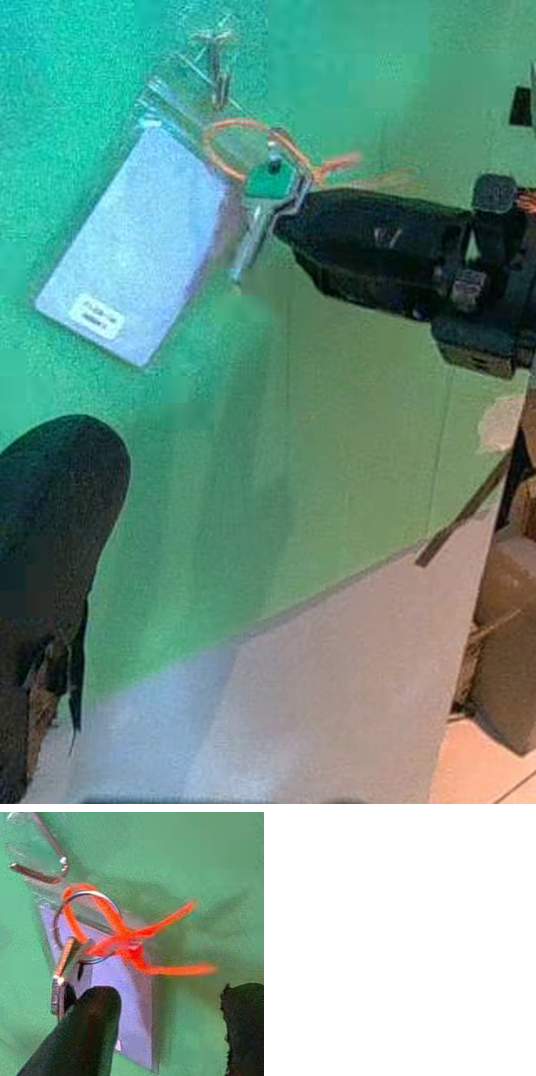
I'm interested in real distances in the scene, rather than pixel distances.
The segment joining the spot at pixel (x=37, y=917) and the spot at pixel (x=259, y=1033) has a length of 0.101 metres.
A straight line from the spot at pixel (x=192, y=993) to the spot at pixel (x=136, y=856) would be 0.052 metres long.
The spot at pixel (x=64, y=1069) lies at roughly 0.065 metres from the camera.
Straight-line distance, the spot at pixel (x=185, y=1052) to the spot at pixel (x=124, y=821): 0.095 metres.
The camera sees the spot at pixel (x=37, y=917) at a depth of 0.148 metres.
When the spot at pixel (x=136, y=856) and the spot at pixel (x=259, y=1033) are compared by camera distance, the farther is the spot at pixel (x=136, y=856).
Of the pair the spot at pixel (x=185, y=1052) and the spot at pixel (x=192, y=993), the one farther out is the spot at pixel (x=185, y=1052).
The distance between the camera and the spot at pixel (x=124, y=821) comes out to 0.103 metres.
